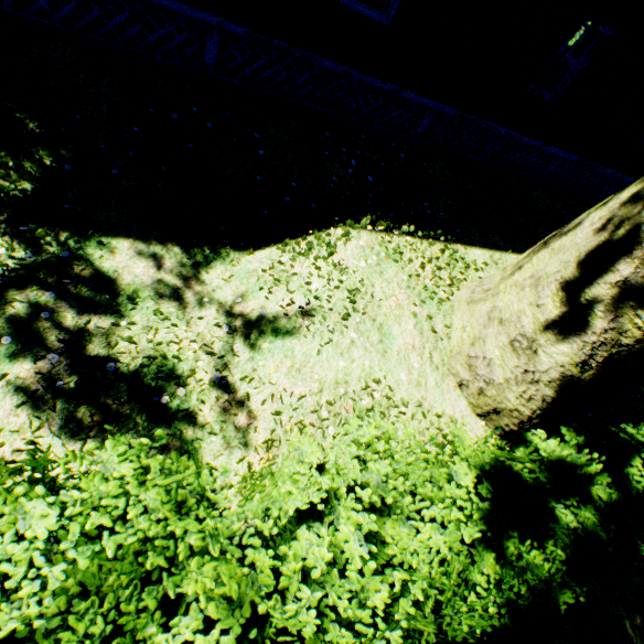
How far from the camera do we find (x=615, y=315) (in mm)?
3580

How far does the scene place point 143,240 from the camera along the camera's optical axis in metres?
4.54

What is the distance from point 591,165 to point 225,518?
1392cm

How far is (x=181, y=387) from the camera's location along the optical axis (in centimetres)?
377

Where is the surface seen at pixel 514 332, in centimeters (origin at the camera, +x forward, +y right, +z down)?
(426, 237, 13)

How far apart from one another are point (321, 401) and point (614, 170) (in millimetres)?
13484

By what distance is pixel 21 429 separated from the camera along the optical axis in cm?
314

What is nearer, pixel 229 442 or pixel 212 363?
pixel 229 442

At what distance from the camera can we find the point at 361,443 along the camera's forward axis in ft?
8.26

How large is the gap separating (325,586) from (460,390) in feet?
10.8

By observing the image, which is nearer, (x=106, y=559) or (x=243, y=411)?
(x=106, y=559)

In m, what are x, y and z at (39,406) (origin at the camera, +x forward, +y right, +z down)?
(3.27, -2.54, 0.76)

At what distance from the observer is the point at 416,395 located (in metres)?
4.33

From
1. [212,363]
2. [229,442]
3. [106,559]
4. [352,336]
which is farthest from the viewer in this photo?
[352,336]

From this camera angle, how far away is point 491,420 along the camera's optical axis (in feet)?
14.5

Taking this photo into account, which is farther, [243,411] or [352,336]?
[352,336]

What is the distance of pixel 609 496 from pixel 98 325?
16.9 ft

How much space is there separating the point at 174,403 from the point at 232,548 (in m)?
2.20

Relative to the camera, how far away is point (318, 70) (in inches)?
281

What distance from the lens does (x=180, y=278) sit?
4.46 meters

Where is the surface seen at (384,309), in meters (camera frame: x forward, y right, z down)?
(4.88, 0.87, -0.18)

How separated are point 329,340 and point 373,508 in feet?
7.15

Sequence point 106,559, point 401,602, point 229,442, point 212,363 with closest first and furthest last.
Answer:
point 106,559, point 401,602, point 229,442, point 212,363
